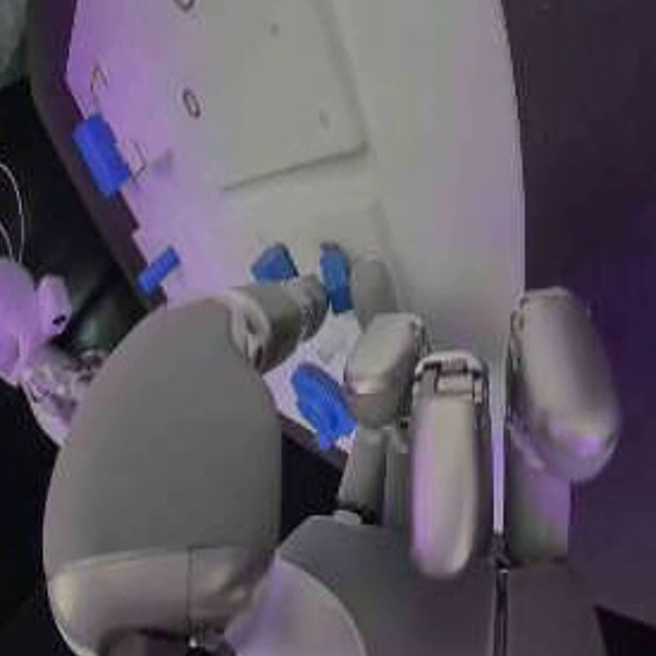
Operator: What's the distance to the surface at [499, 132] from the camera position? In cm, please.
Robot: 8.0
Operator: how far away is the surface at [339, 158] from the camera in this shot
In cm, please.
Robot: 11.9
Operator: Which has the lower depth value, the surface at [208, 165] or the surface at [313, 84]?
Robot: surface at [313, 84]
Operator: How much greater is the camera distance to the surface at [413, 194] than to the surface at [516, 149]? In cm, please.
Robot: 2.9
